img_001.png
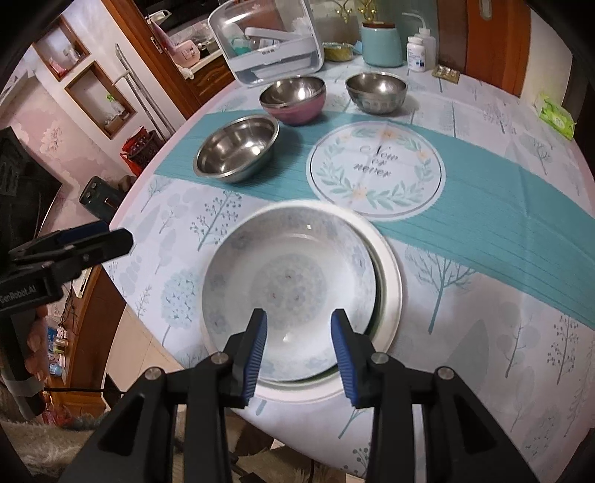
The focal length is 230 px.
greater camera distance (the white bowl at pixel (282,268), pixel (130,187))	Pixel (130,187)
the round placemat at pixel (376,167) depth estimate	28.6 cm
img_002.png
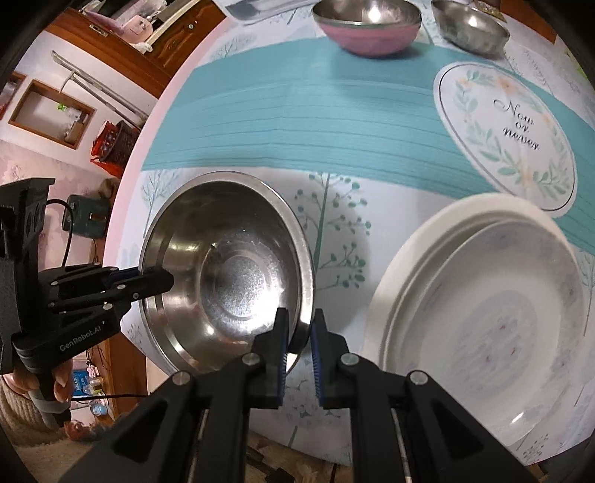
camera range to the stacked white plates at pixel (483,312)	11.5 cm
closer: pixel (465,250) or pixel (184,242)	Pixel (465,250)
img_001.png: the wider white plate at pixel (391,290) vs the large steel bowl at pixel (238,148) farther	The large steel bowl
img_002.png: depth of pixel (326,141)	18.3 cm
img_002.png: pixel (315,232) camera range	17.8 cm
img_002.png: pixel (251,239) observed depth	17.1 cm
